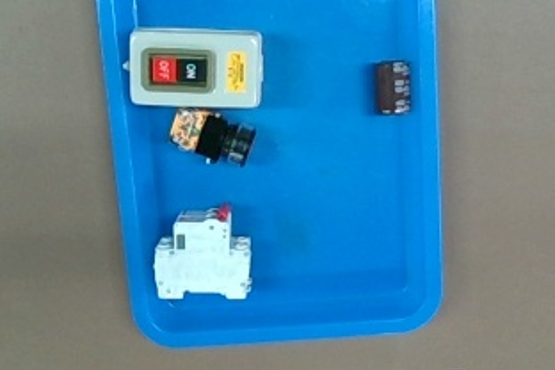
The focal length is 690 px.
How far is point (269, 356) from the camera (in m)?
0.629
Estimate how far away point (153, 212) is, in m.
0.589
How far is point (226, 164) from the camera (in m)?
0.592
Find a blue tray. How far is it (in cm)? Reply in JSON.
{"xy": [333, 196], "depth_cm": 60.0}
